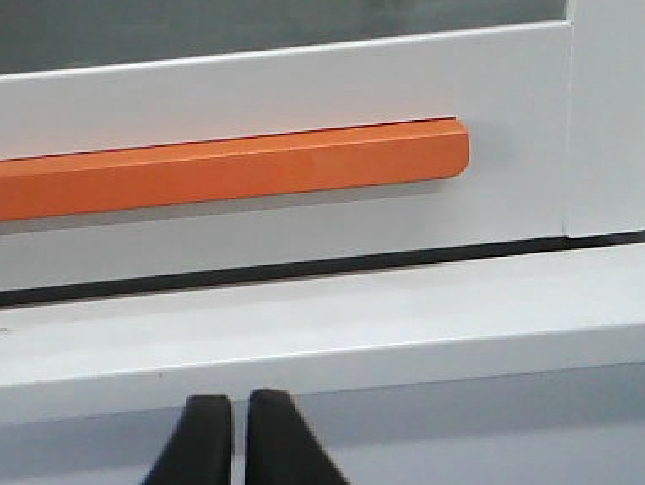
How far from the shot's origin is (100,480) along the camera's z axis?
376mm

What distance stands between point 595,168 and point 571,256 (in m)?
0.04

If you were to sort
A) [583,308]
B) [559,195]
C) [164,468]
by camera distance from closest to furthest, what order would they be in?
1. [164,468]
2. [583,308]
3. [559,195]

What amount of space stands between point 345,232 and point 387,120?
5.7cm

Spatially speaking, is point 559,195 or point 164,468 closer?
point 164,468

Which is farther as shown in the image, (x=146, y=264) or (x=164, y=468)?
(x=146, y=264)

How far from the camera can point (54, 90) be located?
0.36 metres

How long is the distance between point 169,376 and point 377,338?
0.301ft

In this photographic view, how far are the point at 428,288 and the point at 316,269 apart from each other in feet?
0.19

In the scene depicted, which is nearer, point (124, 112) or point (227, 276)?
point (124, 112)

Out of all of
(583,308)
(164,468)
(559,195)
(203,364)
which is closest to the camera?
(164,468)

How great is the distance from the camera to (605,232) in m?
0.43

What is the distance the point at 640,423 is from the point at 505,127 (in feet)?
0.49

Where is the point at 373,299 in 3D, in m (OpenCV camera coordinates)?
(0.024, 0.027, 0.393)

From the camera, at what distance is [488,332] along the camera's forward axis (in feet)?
1.22

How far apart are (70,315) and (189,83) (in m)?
0.12

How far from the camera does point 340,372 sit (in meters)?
0.36

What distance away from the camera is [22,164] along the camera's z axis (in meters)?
0.36

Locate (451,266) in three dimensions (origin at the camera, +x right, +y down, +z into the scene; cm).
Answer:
(6.3, 1.2, 41.7)

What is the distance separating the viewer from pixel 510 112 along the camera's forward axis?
40.0 cm

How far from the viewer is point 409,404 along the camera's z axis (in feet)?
1.26

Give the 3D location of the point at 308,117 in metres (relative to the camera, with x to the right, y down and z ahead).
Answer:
(-0.007, -0.058, 0.386)

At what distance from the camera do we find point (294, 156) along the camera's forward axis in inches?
14.56
